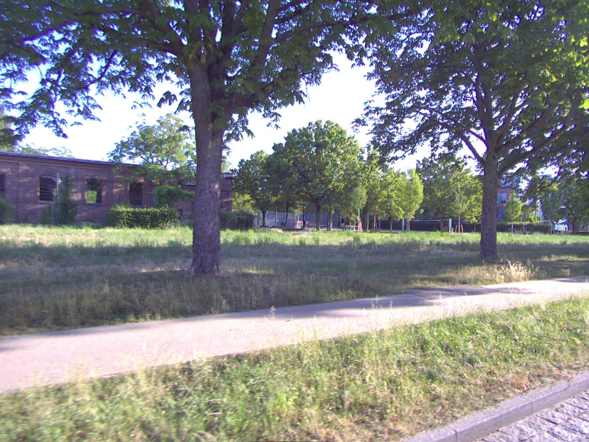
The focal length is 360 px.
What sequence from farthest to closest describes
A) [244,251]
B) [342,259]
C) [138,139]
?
[138,139]
[244,251]
[342,259]

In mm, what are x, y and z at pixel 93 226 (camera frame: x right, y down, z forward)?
(-15381, 390, 27622)

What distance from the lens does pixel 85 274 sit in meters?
6.64

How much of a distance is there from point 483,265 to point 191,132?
8.80m

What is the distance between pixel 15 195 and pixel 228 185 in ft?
74.0

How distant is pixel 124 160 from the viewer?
135 feet

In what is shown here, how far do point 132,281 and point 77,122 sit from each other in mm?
6585

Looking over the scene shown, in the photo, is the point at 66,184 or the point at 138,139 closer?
the point at 66,184

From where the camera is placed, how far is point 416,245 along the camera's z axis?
17.0 m

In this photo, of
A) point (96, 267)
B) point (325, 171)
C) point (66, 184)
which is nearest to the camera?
point (96, 267)

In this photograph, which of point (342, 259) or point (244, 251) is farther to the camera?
point (244, 251)

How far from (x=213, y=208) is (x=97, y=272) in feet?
8.11

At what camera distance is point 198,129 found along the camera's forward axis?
7295 millimetres

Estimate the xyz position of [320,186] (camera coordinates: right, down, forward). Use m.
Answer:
(2.54, -3.17, 34.93)

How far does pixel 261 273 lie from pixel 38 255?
640 centimetres

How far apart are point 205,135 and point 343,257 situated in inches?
233

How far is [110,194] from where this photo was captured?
1590 inches

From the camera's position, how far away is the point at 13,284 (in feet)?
18.5

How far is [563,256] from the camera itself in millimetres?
14877

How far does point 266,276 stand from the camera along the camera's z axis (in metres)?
7.38

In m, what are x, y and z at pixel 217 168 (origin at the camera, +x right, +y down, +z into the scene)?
(-1.62, -1.06, 7.65)

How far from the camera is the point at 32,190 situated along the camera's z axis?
36843mm

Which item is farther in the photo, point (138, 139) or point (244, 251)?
point (138, 139)
